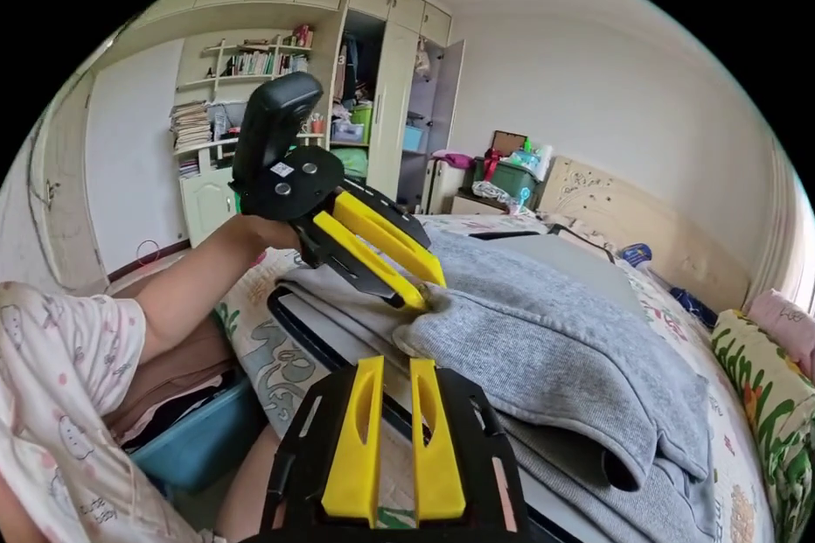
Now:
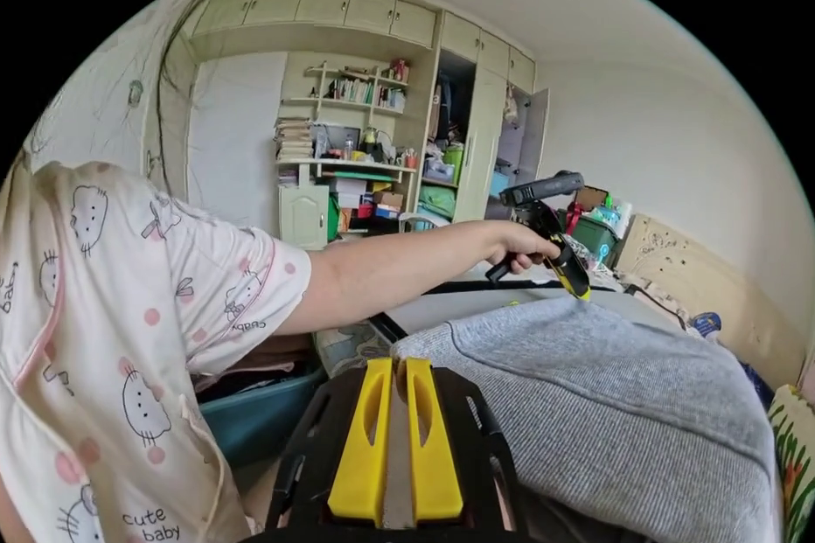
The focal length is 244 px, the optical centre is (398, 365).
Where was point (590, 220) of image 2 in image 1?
[509, 165]
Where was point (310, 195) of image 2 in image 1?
[214, 180]
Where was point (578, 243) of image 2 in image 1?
[498, 189]
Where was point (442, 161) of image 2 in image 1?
[350, 121]
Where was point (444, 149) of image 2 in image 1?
[352, 109]
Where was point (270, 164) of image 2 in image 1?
[169, 157]
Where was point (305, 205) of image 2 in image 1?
[210, 192]
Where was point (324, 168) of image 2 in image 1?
[225, 149]
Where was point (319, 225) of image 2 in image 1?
[227, 209]
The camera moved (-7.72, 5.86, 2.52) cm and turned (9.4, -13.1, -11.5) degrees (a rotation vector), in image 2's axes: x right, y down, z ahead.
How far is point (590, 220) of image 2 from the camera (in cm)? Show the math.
Match in image 1: (509, 165)
Lens distortion: too large to triangulate
Depth ≈ 218.1 cm
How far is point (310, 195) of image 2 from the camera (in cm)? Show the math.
Match in image 1: (214, 180)
Lens distortion: too large to triangulate
Depth ≈ 261.5 cm
